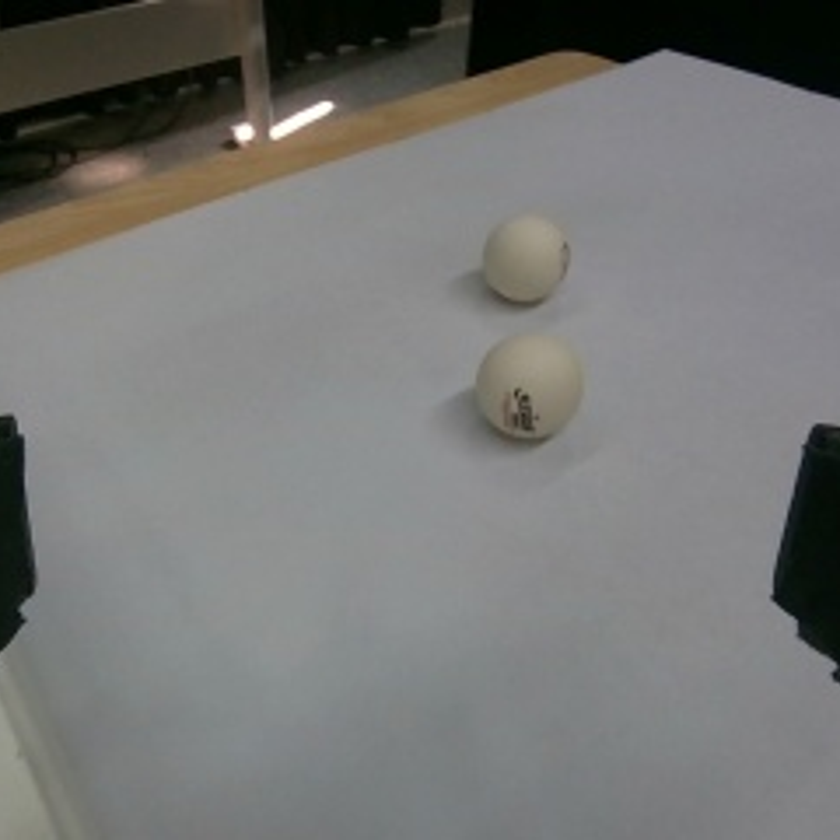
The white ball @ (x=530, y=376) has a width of 39 mm.
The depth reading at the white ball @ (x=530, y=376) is 276 mm.
